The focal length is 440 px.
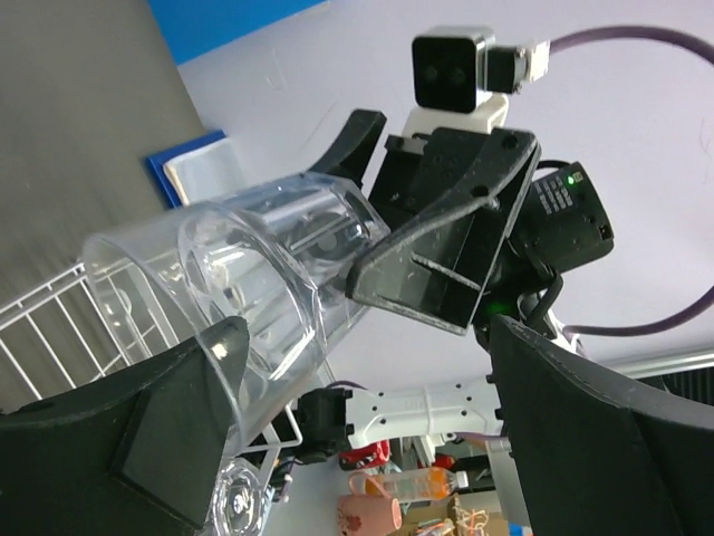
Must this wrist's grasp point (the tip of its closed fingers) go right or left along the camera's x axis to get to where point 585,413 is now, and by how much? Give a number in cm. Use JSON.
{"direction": "right", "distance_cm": 4.0}

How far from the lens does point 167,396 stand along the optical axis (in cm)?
9.3

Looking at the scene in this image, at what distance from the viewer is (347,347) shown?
3.053ft

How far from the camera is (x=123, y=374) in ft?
0.31

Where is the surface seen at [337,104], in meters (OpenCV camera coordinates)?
(-0.041, -0.267, 0.708)

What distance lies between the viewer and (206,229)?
124 millimetres

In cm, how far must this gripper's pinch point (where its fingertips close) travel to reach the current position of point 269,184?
6.4

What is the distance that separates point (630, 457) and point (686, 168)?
0.82 m

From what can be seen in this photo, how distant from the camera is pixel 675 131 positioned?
0.68m

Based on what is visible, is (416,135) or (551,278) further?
(551,278)

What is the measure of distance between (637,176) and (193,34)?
743 mm

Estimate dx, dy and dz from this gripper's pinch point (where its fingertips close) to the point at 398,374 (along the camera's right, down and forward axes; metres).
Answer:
(0.078, 0.211, 0.799)

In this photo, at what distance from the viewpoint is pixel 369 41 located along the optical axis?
66.1 centimetres

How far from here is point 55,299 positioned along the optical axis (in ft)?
1.24

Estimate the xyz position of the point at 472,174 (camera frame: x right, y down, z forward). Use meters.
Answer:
(0.050, -0.043, 0.198)

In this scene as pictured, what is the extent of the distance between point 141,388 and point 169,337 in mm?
57

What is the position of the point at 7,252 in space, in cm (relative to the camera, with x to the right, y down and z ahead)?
(-28.7, -1.3, 34.8)

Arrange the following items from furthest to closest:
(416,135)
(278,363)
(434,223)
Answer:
(416,135) > (434,223) > (278,363)

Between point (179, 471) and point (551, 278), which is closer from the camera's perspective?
point (179, 471)

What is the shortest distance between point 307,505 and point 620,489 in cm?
75.2

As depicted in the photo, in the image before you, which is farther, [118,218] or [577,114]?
[577,114]

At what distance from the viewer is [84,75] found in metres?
0.47

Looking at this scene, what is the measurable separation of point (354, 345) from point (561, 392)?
84.9cm

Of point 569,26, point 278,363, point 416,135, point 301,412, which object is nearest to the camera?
point 278,363

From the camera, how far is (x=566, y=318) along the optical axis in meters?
0.86

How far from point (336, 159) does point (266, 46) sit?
0.55 meters

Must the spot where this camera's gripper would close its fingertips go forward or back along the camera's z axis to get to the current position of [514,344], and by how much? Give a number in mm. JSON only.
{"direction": "back", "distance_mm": 30}
